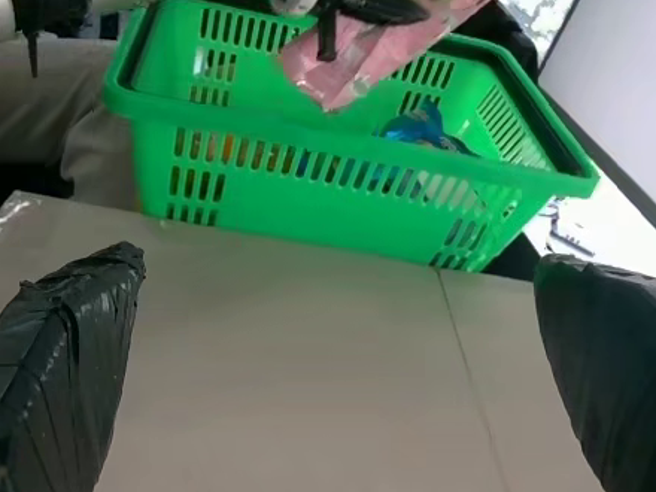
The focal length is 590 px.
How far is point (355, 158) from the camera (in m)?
0.432
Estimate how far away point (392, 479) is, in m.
0.337
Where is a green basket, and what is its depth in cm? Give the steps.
Position in the image: (239, 152)
Edges: (106, 90), (596, 178)
Span in pixels = √((596 − 106)² + (178 − 90)²) = 498 px
Real span ≈ 35.9 cm
Depth = focal length × real span ÷ span in pixels = 590 × 35.9 ÷ 498 = 42.5 cm
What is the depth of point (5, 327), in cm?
6.9
